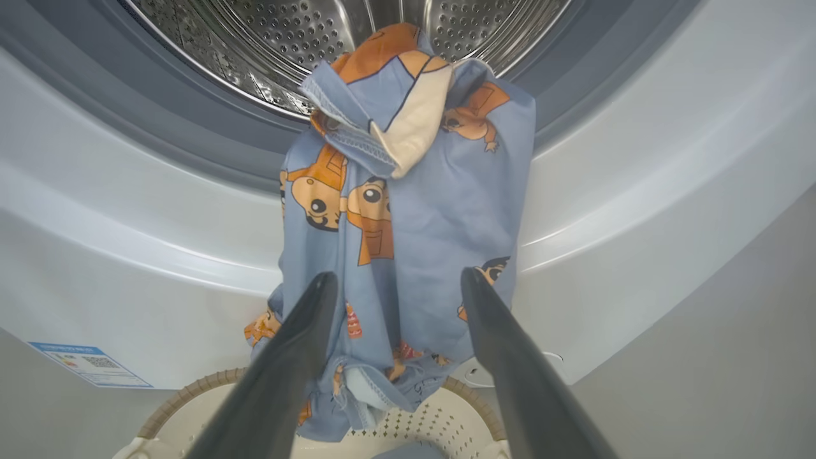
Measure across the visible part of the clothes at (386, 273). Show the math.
Real span ~ 22.7 cm
Endpoints: (352, 429), (436, 55)
Apparent span = sqrt((436 - 352)**2 + (429 - 55)**2) = 383 px
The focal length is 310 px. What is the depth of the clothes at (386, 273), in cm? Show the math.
Distance = focal length * real span / apparent span = 310 * 22.7 / 383 = 18.4 cm
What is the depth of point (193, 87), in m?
0.20
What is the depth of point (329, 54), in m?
0.48
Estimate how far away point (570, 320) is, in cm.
28.2
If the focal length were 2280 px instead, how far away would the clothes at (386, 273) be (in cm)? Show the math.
Distance = focal length * real span / apparent span = 2280 * 22.7 / 383 = 135.1 cm
